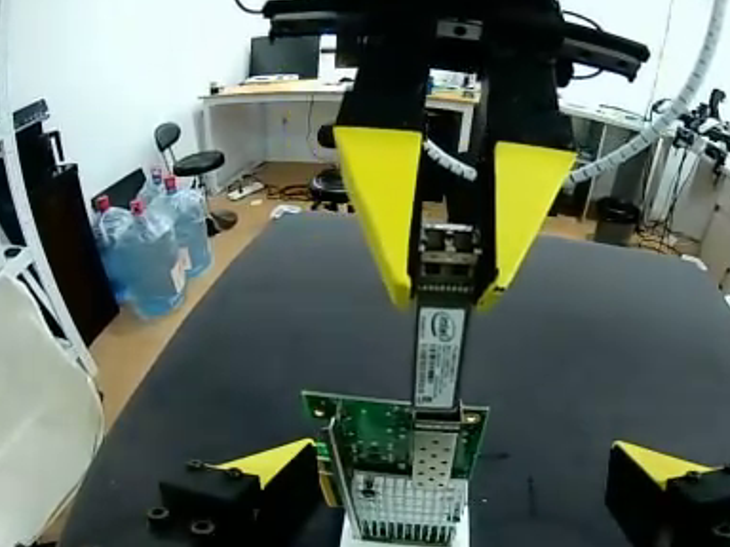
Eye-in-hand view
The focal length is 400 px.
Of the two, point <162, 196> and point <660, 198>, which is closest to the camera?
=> point <162, 196>
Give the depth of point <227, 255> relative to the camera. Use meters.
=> 2.06
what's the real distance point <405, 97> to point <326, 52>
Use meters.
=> 3.19
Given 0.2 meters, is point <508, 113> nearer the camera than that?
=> yes
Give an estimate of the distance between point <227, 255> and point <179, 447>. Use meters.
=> 1.90
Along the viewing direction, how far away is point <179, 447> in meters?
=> 0.27
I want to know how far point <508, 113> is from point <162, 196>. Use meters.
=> 1.87
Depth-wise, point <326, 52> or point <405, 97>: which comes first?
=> point <405, 97>
